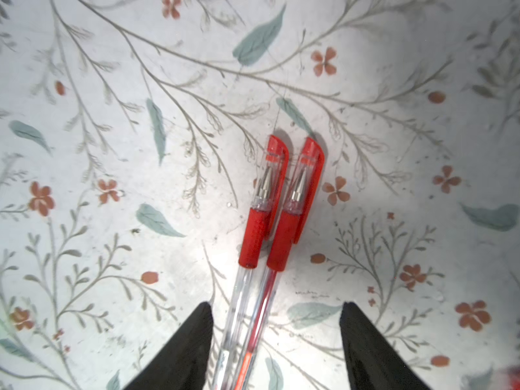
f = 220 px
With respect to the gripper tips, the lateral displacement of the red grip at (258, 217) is 1.2 cm to the left.
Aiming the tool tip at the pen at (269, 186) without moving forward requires 0.7 cm to the left and 4.0 cm up.
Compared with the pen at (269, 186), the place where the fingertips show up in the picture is lower.
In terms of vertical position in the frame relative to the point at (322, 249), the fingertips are further down.
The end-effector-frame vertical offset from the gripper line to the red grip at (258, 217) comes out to 2.7 cm up.
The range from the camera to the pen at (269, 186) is 11.3 cm.
